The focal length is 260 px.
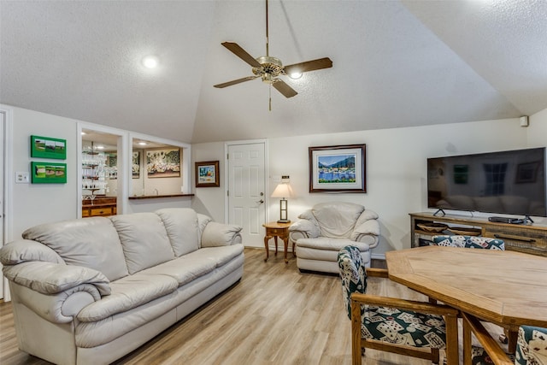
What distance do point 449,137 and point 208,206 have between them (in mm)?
4530

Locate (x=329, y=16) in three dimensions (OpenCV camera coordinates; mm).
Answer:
(627, -1857, 2904)

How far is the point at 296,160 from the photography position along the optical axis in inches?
191

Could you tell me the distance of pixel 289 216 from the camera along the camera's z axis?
485 centimetres

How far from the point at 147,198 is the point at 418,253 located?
4.20 m

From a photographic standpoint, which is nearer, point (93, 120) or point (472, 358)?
point (472, 358)

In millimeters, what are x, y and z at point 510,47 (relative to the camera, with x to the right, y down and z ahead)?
(2219, -1264, 2426)

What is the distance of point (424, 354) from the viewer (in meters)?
1.52

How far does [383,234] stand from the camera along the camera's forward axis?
14.0 feet

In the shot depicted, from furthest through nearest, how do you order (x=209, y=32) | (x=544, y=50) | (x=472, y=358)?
(x=209, y=32) > (x=544, y=50) > (x=472, y=358)

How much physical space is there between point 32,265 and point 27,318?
43 cm

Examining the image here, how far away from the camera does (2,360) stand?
1853mm

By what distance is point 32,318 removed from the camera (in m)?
1.80

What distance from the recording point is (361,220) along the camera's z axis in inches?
156

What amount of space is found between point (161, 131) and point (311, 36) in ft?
9.90

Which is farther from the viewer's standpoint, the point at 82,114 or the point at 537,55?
the point at 82,114

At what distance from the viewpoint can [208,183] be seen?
5.48 metres

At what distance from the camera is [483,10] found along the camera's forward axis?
2.18 m

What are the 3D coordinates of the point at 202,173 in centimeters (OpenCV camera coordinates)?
(-153, -18, 555)

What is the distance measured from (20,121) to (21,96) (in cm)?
29

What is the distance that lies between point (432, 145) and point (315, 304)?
3059mm

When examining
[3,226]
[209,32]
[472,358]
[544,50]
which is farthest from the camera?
[209,32]

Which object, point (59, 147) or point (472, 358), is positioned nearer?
point (472, 358)
